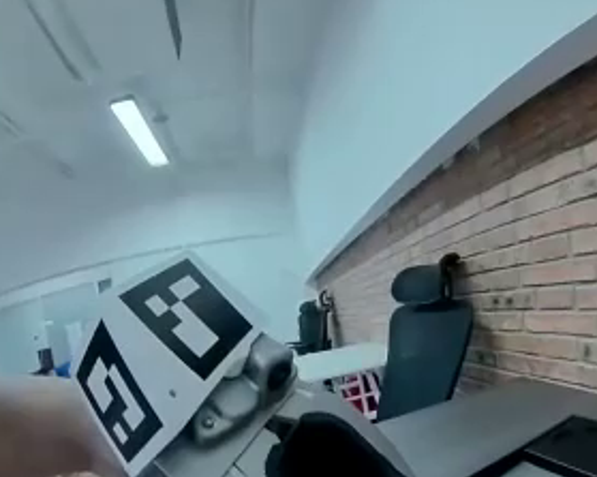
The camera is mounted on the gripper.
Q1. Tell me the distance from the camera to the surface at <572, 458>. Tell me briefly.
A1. Approximately 0.17m.

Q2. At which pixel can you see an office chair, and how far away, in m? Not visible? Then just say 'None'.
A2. <426, 358>, 0.87m

